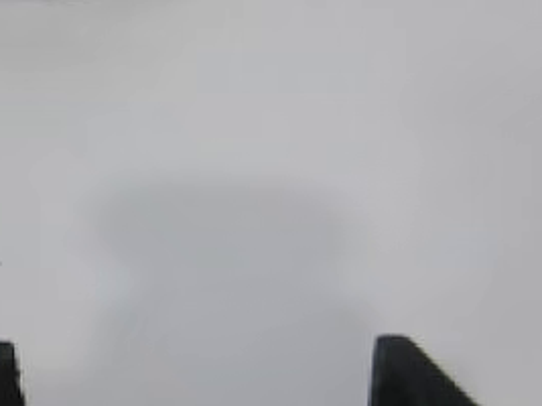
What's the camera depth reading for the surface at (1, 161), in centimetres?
~41.4 centimeters

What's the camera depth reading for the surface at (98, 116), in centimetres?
~43.2 centimeters

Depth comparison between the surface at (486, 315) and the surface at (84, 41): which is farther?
the surface at (84, 41)

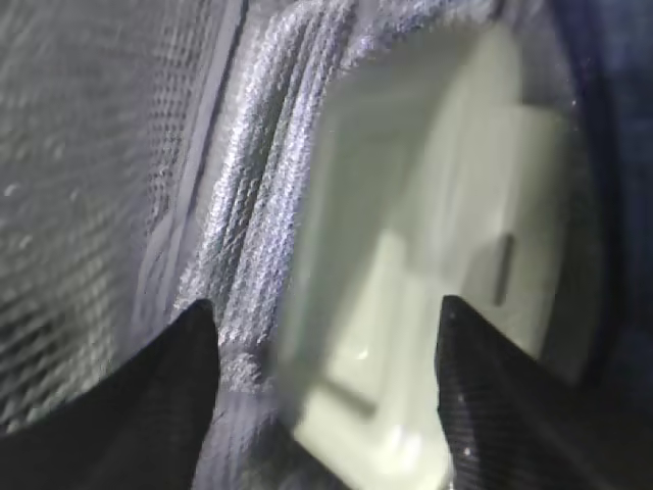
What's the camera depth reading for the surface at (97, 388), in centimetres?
~8.1 centimeters

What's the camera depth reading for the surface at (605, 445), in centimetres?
~6.4 centimeters

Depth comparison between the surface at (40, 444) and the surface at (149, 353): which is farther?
the surface at (149, 353)

